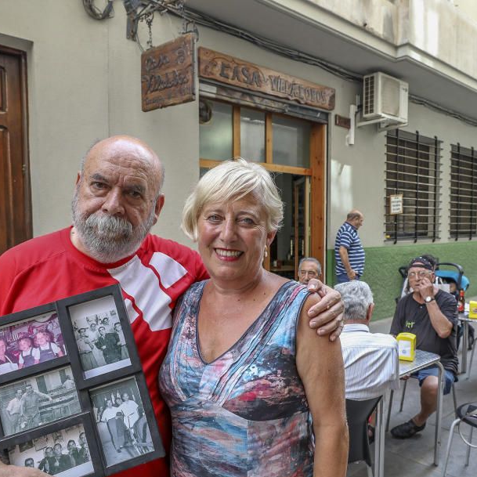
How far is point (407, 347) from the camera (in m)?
3.510
